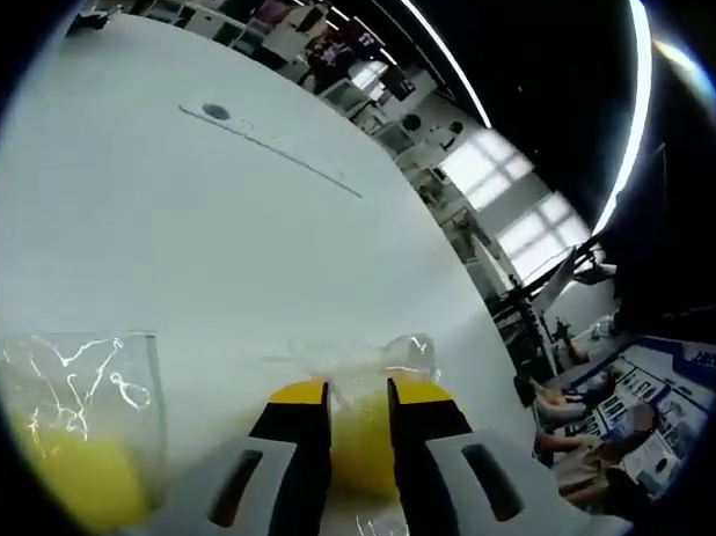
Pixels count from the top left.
depth to the spot at pixel (x=278, y=202) (centimetres): 21.3
depth to the spot at pixel (x=389, y=289) (centimetres): 26.7
depth to the spot at pixel (x=563, y=298) (centimetres): 309.7
depth to the spot at pixel (x=355, y=324) (centimetres): 19.3
depth to the spot at pixel (x=469, y=293) (centimetres): 54.5
depth to the spot at pixel (x=557, y=240) (centimetres): 341.9
